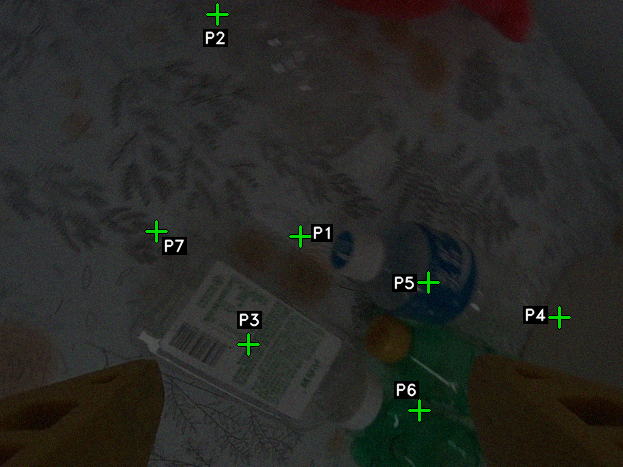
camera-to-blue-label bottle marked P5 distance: 23.2 centimetres
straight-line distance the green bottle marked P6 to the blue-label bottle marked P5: 9.9 centimetres
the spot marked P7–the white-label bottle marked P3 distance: 8.5 centimetres
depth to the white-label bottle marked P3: 20.7 centimetres
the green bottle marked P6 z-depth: 26.4 centimetres
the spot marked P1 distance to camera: 26.2 centimetres
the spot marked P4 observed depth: 35.9 centimetres
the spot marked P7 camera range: 22.2 centimetres
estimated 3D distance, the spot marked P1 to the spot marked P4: 27.2 centimetres
